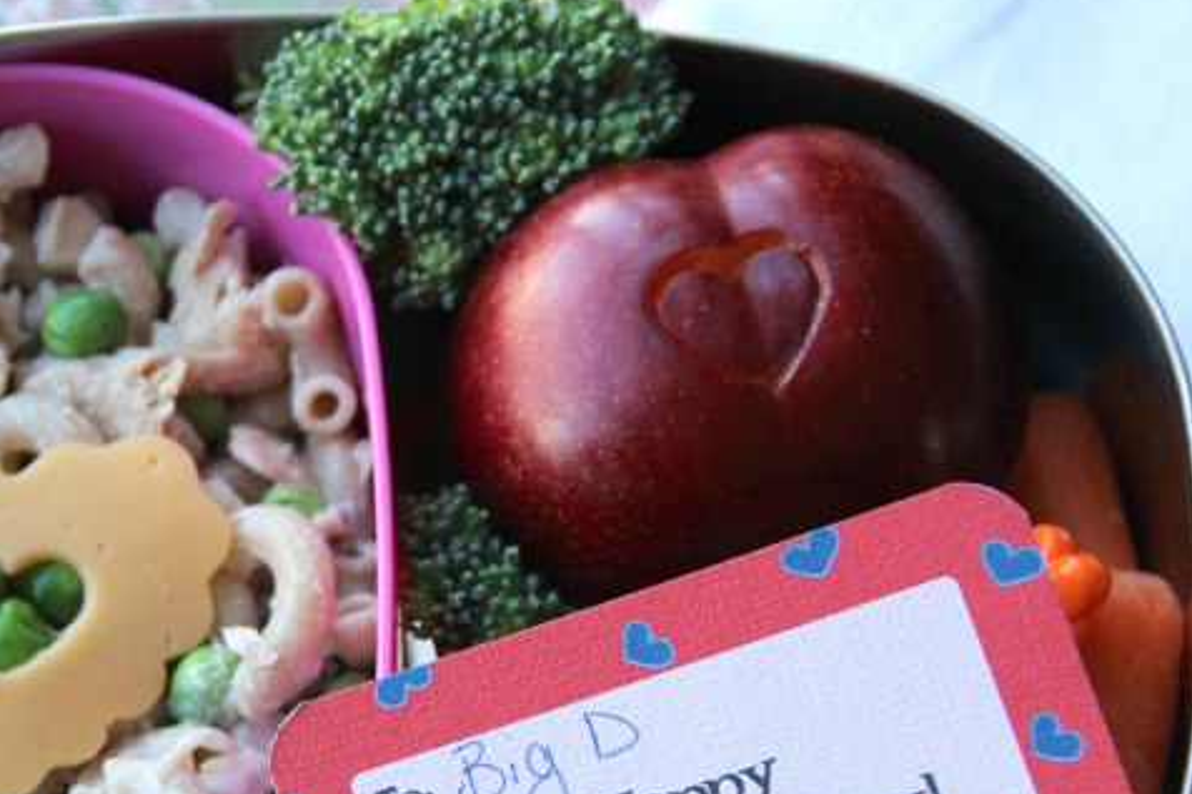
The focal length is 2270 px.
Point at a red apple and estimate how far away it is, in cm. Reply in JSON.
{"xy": [732, 359], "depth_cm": 23.6}
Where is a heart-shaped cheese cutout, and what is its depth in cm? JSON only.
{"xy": [16, 527], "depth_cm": 24.7}
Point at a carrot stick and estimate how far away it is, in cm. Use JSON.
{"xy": [1138, 677], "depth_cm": 23.6}
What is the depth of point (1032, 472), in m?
0.256
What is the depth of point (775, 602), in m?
0.208
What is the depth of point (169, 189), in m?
0.276
